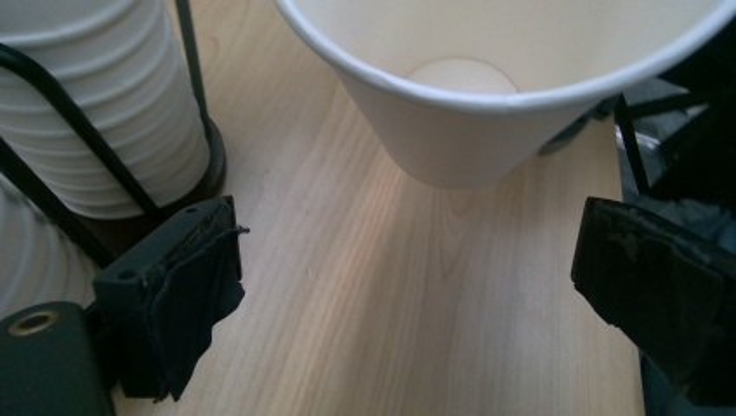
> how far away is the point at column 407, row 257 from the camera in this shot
roughly 23.7 cm
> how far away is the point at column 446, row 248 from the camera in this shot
roughly 24.5 cm
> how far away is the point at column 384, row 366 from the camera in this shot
roughly 20.3 cm
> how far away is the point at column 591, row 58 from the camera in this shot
roughly 12.1 cm
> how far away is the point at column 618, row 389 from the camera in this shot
roughly 21.8 cm
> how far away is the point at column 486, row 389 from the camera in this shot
roughly 20.6 cm
